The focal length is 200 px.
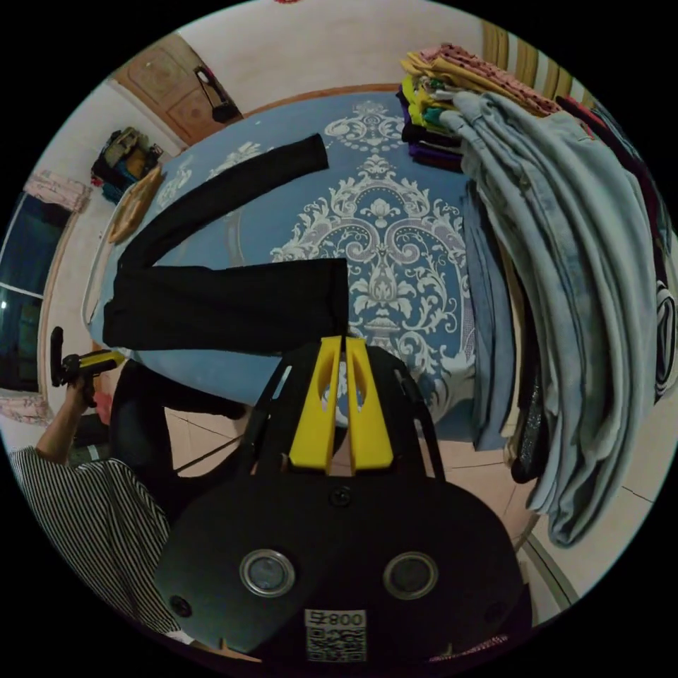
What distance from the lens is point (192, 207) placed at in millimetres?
426

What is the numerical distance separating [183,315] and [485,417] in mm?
597

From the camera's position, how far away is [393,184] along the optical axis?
0.31 meters

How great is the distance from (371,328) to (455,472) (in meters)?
0.99

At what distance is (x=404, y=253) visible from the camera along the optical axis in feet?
0.98

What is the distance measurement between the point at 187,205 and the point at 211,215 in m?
0.18

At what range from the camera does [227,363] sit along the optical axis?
1.141ft

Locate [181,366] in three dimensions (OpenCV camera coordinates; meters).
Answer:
(-0.365, 0.050, 0.382)

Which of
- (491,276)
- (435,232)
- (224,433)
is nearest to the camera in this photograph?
(491,276)

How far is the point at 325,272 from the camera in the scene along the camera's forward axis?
0.32 m

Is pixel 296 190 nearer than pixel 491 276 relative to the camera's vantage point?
No

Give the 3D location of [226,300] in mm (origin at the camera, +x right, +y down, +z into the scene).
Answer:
(-222, -90, 357)

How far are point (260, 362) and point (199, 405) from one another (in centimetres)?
69.4

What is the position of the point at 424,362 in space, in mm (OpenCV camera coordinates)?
(128, 25, 277)

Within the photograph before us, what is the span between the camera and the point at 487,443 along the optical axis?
20.1 cm

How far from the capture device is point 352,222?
0.32 metres

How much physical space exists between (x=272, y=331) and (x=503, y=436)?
1.244 ft

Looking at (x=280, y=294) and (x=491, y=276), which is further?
(x=280, y=294)

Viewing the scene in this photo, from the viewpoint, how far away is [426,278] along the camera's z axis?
0.942 ft

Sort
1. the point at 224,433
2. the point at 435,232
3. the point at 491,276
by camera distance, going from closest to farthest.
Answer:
the point at 491,276 → the point at 435,232 → the point at 224,433

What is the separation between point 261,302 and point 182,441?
5.320 feet

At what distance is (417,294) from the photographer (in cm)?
28.8
